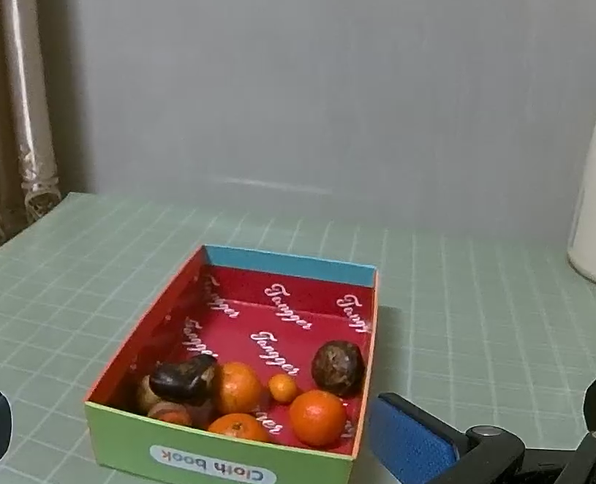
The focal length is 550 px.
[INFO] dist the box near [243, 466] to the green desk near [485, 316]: 32.9 cm
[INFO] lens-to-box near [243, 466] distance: 29.4 cm
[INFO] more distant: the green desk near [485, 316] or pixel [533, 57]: pixel [533, 57]
